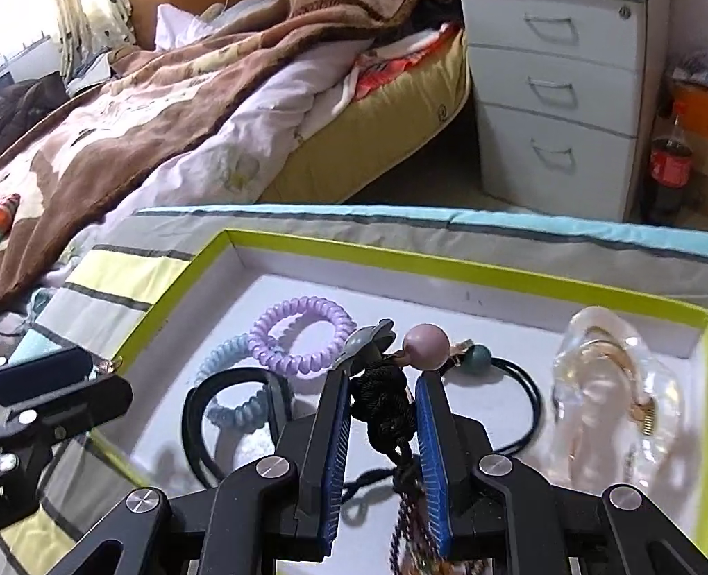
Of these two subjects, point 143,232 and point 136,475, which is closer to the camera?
point 136,475

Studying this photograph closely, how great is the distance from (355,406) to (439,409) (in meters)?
0.030

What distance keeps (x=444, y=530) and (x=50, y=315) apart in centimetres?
38.1

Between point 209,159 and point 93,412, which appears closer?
point 93,412

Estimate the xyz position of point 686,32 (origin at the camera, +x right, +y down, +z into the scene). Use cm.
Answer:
(83.5, -64.8, 68.7)

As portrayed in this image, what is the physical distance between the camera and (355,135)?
2.498 feet

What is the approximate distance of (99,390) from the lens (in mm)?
141

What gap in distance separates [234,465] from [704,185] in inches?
43.03

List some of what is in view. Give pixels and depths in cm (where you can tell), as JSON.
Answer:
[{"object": "mauve bead", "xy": [426, 347], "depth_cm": 12.6}, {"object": "black knotted cord", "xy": [379, 401]}, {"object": "grey-blue charm", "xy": [367, 342], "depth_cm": 12.3}]

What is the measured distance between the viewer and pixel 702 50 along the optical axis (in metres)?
0.680

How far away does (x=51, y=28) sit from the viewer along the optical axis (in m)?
1.686

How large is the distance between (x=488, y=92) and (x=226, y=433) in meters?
0.899

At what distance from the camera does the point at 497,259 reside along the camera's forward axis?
9.13 inches

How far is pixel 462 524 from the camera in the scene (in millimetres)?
66

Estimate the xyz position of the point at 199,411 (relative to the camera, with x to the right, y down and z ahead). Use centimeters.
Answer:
(-7.1, 5.7, 18.2)

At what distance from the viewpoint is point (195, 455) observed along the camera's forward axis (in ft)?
0.550

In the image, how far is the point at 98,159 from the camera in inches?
25.58

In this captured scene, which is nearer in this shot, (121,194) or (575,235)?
(575,235)
